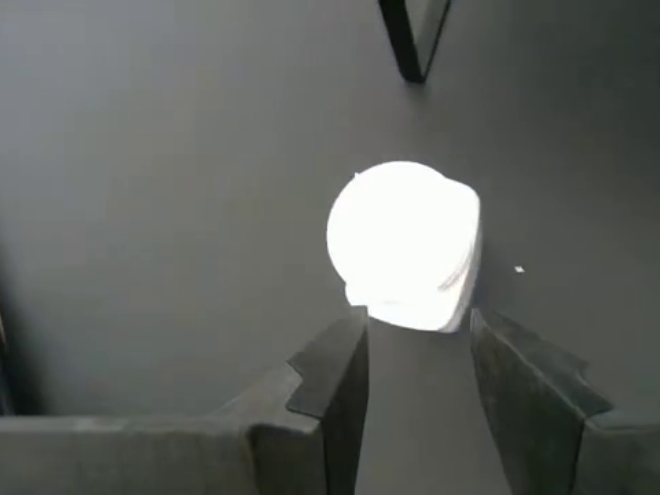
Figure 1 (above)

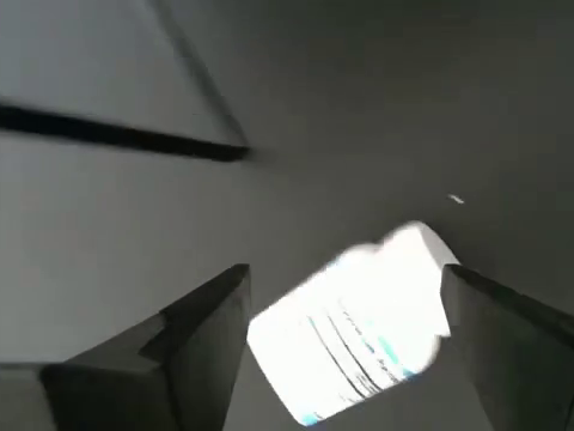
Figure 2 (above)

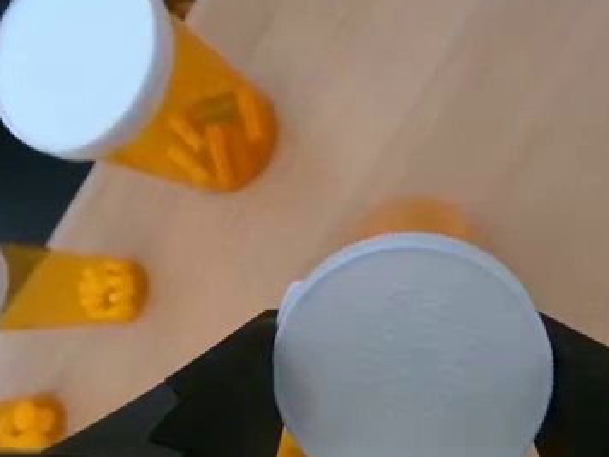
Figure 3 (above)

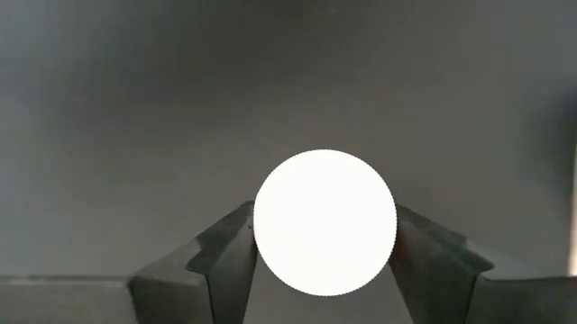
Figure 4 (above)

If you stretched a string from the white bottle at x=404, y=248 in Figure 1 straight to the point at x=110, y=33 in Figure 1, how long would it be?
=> It comes to 28 centimeters.
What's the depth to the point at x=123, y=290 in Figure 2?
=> I'd estimate 25 centimeters.
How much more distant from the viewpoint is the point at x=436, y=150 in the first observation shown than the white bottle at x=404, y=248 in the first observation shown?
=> I'd say 10 centimeters.
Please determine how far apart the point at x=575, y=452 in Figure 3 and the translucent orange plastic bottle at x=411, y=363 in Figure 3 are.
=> Estimated: 3 centimeters.
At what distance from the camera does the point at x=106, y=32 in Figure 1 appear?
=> Looks like 30 centimeters.
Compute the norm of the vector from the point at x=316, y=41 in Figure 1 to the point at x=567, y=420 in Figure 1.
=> I get 23 centimeters.
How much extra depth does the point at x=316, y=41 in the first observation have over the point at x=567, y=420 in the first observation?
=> Around 19 centimeters deeper.
